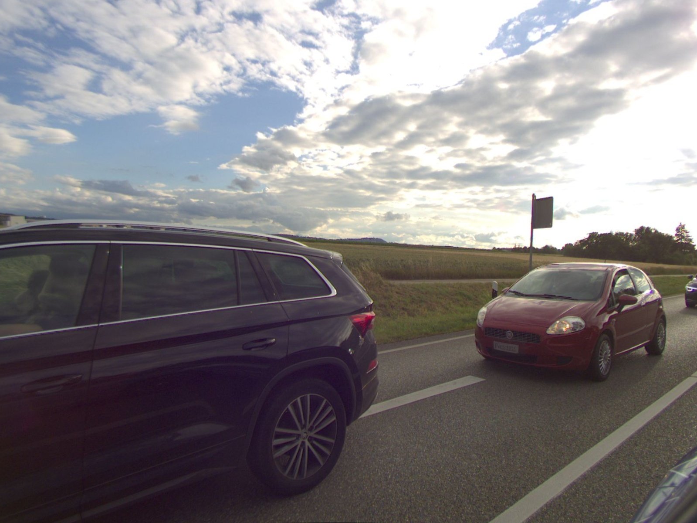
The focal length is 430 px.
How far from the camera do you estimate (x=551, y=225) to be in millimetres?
14610

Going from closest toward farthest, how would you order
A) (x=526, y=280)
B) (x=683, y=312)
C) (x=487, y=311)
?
(x=487, y=311) < (x=526, y=280) < (x=683, y=312)

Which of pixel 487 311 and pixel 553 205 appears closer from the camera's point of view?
pixel 487 311

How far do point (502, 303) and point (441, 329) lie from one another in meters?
3.24

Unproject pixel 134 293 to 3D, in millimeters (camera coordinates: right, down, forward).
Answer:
(-1120, 160, 2234)

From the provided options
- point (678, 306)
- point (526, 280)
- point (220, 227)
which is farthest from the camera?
point (678, 306)

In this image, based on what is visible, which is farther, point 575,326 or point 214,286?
point 575,326

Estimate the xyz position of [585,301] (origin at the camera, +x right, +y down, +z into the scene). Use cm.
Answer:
(306, 49, 570)

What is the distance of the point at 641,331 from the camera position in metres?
6.55

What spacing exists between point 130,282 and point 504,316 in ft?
16.0

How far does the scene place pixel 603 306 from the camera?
18.5 ft

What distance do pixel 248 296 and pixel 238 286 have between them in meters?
0.09

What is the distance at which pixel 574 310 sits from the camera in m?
5.54

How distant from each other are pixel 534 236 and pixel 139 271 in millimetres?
14822

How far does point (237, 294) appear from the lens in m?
2.64

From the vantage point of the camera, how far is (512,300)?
6214 mm

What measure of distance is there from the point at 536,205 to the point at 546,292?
10.0 metres

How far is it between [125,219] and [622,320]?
5.89m

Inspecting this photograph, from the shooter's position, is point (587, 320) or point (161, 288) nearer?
point (161, 288)

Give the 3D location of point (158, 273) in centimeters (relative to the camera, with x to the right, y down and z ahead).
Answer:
(-110, 7, 247)

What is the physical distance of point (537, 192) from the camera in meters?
15.2

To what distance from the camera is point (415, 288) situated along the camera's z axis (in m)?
15.4

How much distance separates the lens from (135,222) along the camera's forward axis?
233 cm
